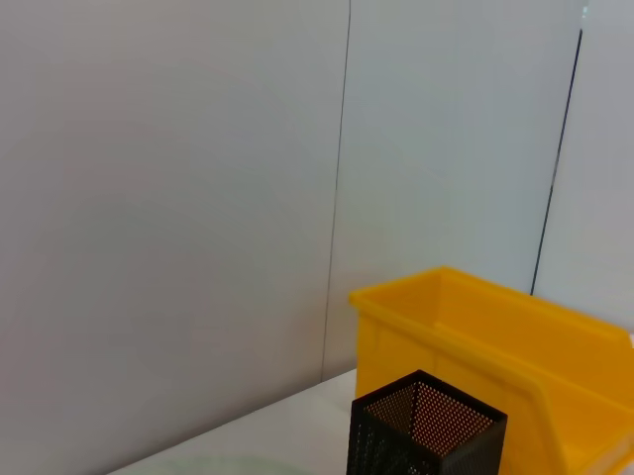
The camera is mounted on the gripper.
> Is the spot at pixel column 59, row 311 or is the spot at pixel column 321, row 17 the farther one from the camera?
spot at pixel column 321, row 17
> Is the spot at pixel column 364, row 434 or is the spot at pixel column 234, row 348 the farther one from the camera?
spot at pixel column 234, row 348
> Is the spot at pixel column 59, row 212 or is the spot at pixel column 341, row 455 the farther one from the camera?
spot at pixel column 341, row 455
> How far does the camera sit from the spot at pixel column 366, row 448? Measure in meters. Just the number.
0.385
